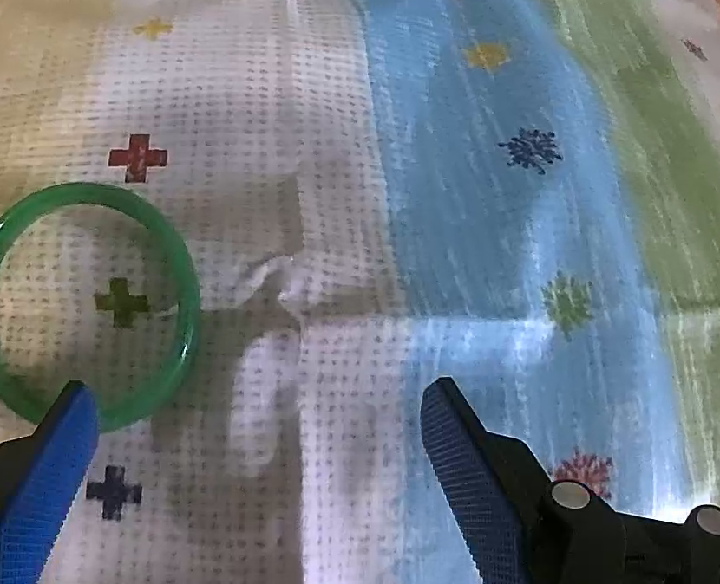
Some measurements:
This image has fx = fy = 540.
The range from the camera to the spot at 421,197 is 0.178 metres.
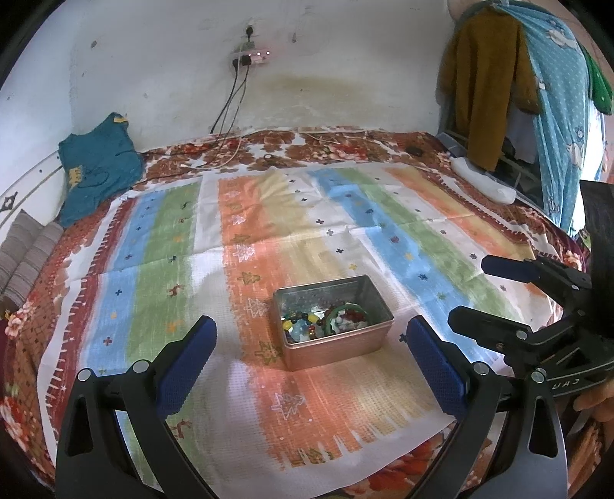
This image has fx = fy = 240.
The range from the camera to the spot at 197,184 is 0.682 metres.
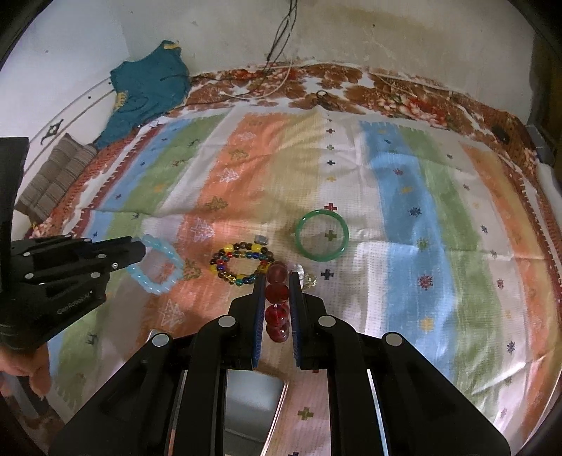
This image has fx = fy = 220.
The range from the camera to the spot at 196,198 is 0.367 metres.
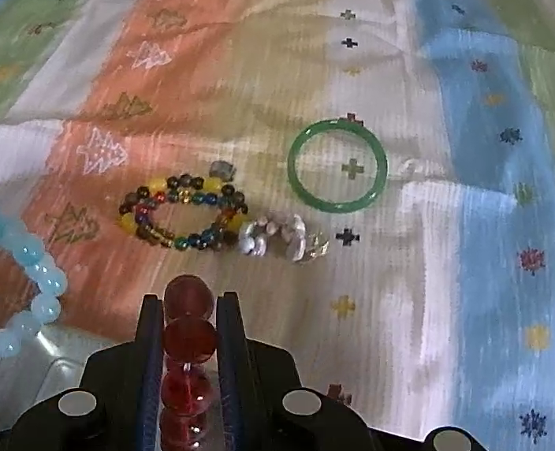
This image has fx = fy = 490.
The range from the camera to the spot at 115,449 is 0.070 metres.
